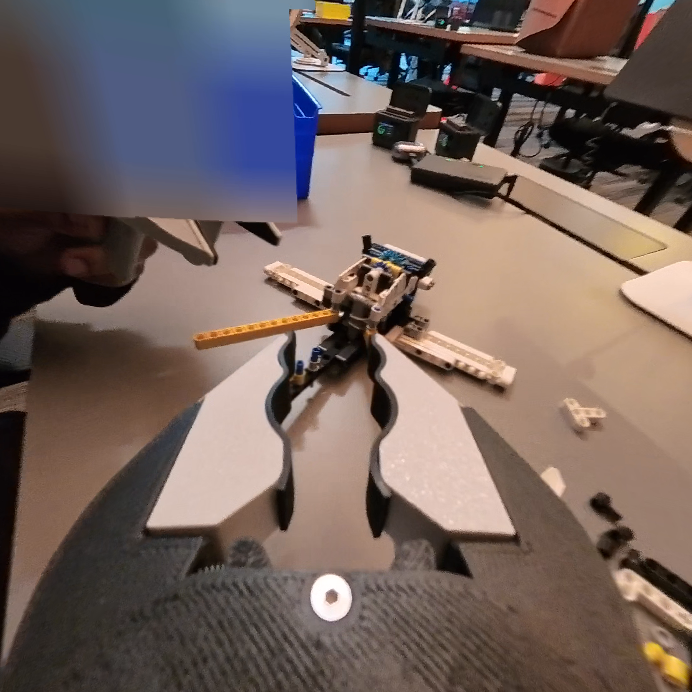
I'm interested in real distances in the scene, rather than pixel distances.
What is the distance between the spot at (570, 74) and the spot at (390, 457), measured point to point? Somewhere around 207.3 cm.
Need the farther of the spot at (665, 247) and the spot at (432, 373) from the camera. The spot at (665, 247) is the farther one.
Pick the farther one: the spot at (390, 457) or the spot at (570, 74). The spot at (570, 74) sits farther back.
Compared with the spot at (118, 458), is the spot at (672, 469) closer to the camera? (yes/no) No
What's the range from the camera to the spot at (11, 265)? 20.2 cm from the camera.
